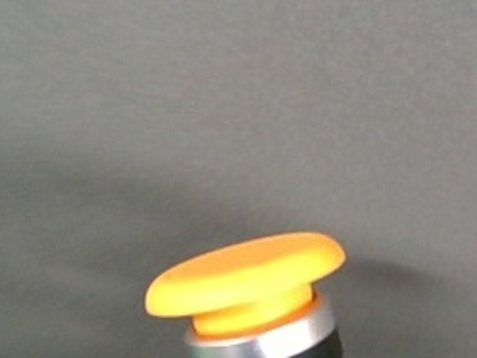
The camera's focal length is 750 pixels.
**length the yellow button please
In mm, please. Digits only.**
39

